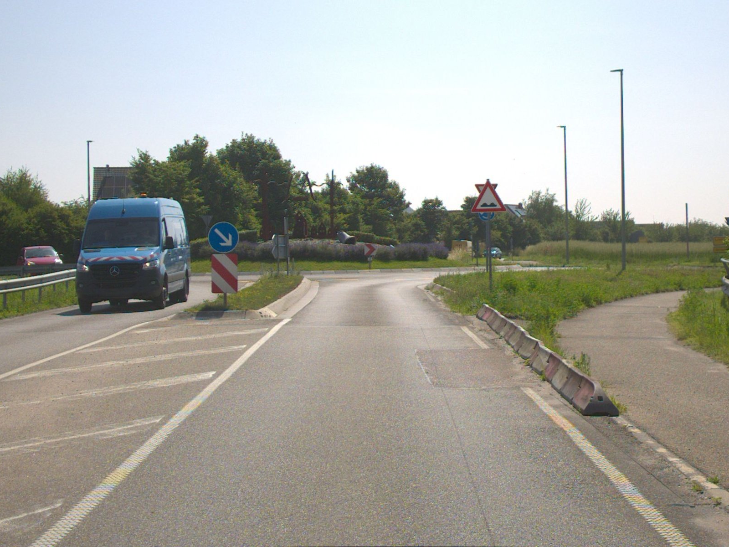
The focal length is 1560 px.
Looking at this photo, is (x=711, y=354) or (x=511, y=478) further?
(x=711, y=354)

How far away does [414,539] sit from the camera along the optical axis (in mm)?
7952

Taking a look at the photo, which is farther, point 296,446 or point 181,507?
point 296,446

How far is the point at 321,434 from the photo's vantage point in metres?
12.1

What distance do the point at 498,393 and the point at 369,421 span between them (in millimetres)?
2995

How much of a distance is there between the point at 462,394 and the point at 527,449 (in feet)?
13.2

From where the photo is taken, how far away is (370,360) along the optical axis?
1927cm

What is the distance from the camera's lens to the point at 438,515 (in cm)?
862

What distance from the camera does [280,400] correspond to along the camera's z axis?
14603 millimetres

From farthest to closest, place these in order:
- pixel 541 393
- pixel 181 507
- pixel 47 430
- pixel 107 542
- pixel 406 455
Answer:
1. pixel 541 393
2. pixel 47 430
3. pixel 406 455
4. pixel 181 507
5. pixel 107 542

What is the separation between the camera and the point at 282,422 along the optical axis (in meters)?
12.8

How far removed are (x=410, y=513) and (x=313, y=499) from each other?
2.44 ft

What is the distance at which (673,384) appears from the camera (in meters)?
16.4

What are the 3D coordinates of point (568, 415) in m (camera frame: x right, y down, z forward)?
(1.75, 1.21, 13.32)

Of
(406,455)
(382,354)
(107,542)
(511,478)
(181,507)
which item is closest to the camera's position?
(107,542)

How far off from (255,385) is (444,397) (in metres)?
2.13

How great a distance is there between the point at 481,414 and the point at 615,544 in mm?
5738

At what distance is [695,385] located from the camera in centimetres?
1644

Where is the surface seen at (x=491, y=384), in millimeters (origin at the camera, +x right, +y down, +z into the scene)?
(1340, 1159, 16499)

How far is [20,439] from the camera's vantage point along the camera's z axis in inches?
467

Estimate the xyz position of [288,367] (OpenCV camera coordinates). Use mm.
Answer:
(-878, 1081, 18052)

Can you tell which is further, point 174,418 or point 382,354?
point 382,354

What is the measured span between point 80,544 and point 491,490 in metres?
2.79
